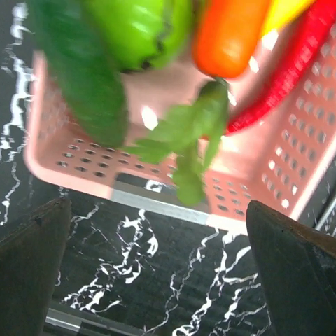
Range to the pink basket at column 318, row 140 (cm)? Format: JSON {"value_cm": 22.5}
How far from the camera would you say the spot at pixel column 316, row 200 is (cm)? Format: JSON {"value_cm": 32.6}
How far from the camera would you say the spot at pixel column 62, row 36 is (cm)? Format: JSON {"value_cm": 15.1}
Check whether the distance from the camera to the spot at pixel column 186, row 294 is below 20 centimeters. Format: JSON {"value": false}
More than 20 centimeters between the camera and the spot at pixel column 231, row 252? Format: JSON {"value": true}
